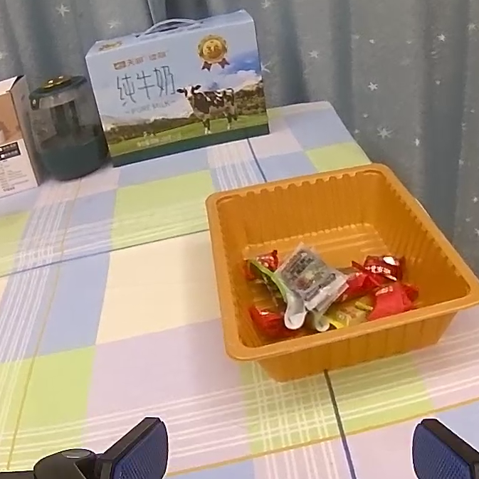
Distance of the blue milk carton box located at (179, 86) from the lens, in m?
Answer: 0.79 m
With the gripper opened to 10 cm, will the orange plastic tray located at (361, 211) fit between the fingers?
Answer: Nope
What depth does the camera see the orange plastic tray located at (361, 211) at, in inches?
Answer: 25 in
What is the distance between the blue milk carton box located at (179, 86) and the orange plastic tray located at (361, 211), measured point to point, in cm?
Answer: 39 cm
